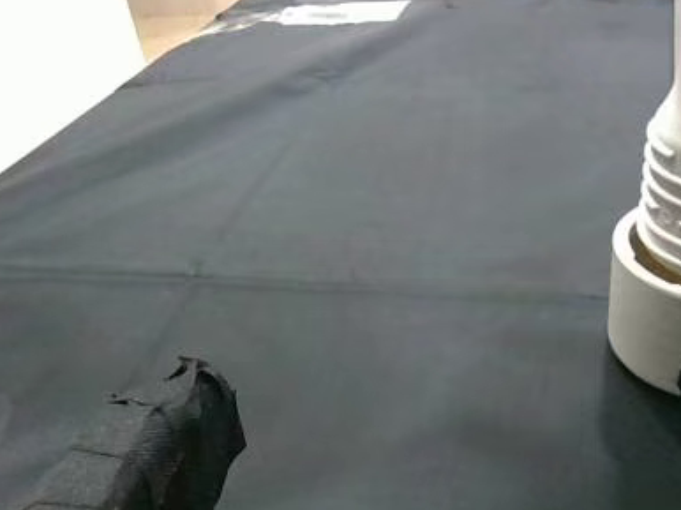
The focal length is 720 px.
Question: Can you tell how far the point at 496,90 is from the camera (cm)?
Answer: I'd say 42.0 centimeters.

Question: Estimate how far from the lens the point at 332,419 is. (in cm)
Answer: Approximately 21.4 centimeters.

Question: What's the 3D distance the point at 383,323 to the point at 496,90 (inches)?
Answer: roughly 8.7 inches

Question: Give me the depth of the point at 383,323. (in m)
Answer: Estimated at 0.249 meters.

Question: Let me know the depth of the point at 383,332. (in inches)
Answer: 9.7 inches or so.

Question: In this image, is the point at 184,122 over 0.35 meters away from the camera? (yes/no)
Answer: yes

